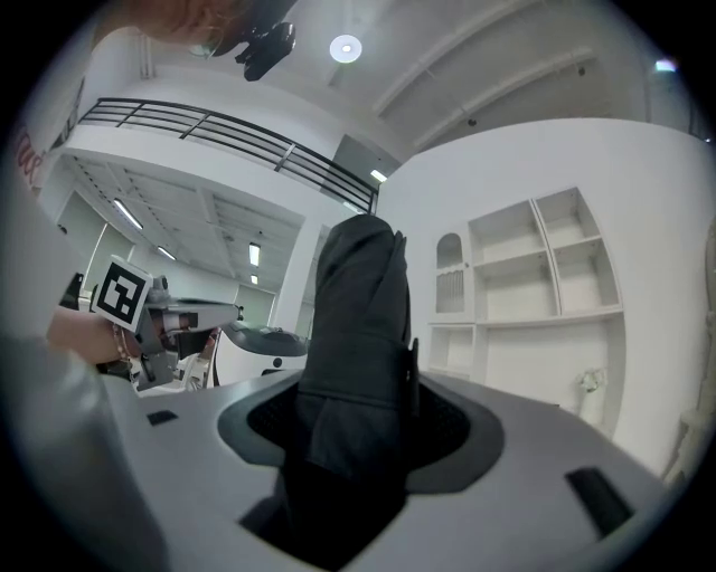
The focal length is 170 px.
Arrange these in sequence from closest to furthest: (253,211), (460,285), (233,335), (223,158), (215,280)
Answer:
(233,335), (460,285), (223,158), (253,211), (215,280)

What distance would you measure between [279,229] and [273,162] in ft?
3.40

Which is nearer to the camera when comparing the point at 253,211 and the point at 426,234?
the point at 426,234

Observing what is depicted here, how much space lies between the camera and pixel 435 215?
4.872 ft

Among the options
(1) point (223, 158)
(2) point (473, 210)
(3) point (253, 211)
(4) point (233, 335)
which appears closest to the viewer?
(4) point (233, 335)

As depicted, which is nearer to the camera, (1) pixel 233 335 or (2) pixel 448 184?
(1) pixel 233 335

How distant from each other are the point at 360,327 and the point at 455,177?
195.1cm

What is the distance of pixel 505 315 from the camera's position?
81.4 cm

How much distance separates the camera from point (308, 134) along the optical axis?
2402 mm

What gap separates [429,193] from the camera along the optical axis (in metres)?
1.65

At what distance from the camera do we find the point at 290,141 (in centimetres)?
203.5

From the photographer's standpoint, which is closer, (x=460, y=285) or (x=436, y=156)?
(x=460, y=285)

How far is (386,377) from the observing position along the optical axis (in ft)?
0.29

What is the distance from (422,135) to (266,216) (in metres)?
4.46

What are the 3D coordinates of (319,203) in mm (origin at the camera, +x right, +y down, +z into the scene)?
(-504, -1053, 1973)

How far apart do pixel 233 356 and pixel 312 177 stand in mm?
2551

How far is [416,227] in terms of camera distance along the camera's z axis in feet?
5.46

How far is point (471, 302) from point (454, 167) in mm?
1533

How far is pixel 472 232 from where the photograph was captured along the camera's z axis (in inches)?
37.19

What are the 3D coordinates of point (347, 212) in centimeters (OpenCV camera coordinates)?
(-16.4, -102.3, 220.0)

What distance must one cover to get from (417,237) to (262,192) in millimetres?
1759

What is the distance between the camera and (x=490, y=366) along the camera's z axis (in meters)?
0.79

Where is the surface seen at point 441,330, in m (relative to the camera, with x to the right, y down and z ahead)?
(0.536, 0.282, 1.021)
